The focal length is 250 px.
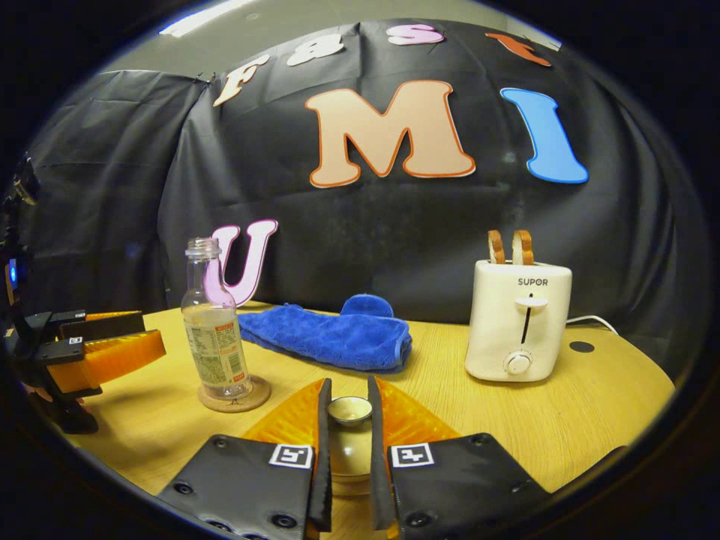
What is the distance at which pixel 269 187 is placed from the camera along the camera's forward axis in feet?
2.075

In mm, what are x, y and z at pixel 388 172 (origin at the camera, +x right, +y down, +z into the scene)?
(66, -256, 517)

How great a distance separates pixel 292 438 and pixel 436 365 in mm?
319

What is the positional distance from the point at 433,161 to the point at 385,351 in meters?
0.452

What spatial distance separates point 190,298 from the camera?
0.204 metres

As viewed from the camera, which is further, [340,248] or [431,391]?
[340,248]

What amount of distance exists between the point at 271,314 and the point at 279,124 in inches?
24.76

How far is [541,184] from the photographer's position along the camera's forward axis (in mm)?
388

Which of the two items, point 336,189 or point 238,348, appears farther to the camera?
point 336,189

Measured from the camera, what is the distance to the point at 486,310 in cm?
26.4

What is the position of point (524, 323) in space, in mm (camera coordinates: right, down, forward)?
(193, 69, 228)

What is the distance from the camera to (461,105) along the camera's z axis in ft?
1.361

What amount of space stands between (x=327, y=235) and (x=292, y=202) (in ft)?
0.489

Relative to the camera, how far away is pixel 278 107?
577mm

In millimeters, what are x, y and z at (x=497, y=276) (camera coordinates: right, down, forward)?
(161, 8, 251)

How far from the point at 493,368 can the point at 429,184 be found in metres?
0.432

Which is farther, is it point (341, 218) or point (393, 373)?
point (341, 218)

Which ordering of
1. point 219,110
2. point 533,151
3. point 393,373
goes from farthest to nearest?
point 219,110, point 533,151, point 393,373

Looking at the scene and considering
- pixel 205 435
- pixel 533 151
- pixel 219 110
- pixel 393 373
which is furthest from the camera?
pixel 219 110

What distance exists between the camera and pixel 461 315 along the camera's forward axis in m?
0.528

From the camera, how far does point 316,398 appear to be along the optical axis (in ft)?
0.357

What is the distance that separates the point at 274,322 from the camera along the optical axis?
44.5cm

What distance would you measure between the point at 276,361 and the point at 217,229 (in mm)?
633
